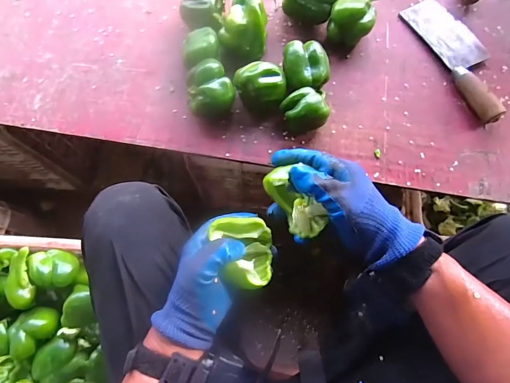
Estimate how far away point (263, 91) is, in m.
0.470
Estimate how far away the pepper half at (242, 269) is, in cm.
36.6
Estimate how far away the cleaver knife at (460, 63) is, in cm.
52.4
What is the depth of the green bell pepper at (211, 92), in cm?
49.1
